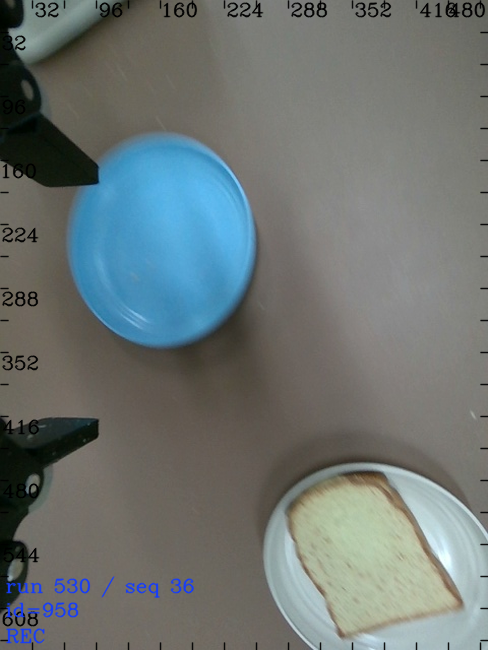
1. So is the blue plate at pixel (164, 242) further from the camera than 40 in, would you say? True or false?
false
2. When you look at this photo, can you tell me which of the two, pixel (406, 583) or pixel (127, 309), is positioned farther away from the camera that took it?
Looks like pixel (127, 309).
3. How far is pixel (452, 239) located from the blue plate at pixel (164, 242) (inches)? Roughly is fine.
My estimate is 10 in.
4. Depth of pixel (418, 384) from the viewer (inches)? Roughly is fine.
Depth: 14 in.
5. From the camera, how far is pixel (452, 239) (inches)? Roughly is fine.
13 in or so.
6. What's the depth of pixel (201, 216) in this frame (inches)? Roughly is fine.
It's about 15 in away.
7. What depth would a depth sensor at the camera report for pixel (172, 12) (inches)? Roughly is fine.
Maybe 15 in.
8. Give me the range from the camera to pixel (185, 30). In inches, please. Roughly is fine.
It's 15 in away.
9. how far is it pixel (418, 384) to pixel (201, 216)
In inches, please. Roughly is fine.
Estimated: 10 in.
